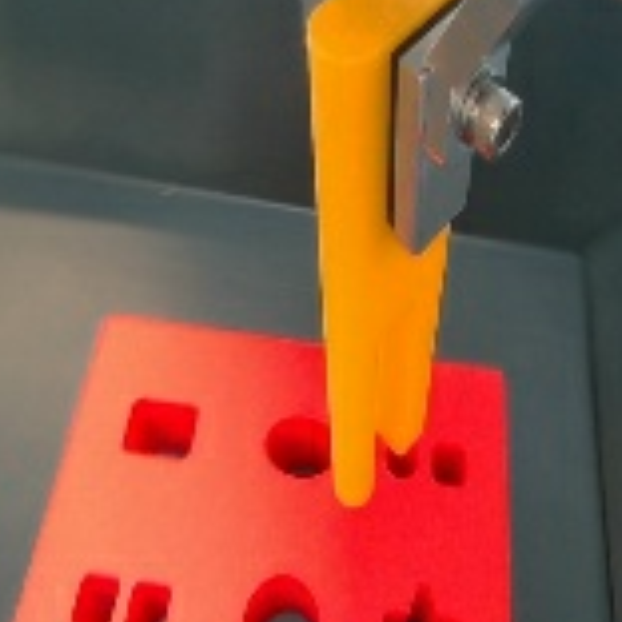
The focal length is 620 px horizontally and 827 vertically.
pixel [476, 89] camera distance: 11 cm
larger camera distance pixel [492, 436] or pixel [484, 225]: Pixel [484, 225]
range offset pixel [616, 528] behind pixel [444, 93]: 23 cm
depth of pixel [604, 492]: 37 cm
